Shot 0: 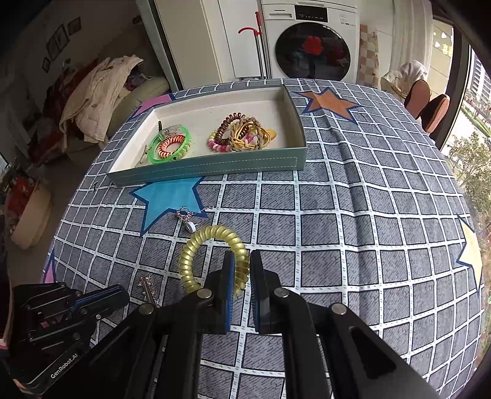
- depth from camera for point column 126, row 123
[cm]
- Approximately 42.7 centimetres.
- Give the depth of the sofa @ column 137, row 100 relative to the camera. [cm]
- Approximately 76.7 centimetres.
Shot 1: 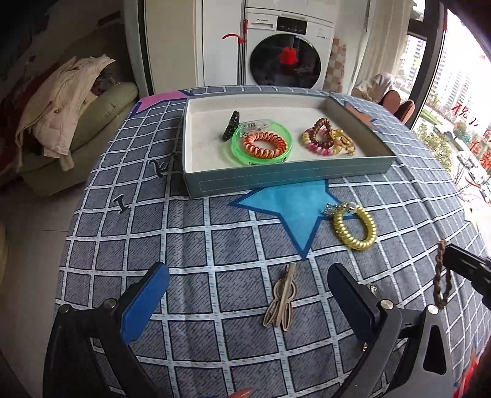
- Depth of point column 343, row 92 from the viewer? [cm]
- Approximately 118.9 centimetres.
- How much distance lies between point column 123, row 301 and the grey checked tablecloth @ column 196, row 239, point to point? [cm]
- Approximately 10.2 centimetres.
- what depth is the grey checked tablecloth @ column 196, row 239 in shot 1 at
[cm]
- Approximately 16.3 centimetres.
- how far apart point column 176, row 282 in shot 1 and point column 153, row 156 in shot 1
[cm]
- Approximately 18.1 centimetres.
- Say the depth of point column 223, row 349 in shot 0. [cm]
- Approximately 13.0 centimetres.
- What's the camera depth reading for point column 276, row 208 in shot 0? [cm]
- Approximately 19.7 centimetres.
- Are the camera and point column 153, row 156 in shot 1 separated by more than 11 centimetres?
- Yes.
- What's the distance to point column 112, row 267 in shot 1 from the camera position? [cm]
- Approximately 14.3 centimetres.
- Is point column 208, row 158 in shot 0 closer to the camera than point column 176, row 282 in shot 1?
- No.
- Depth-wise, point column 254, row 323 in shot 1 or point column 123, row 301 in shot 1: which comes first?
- Point column 123, row 301 in shot 1.
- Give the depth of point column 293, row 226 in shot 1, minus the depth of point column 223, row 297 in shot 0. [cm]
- 9.9 centimetres.
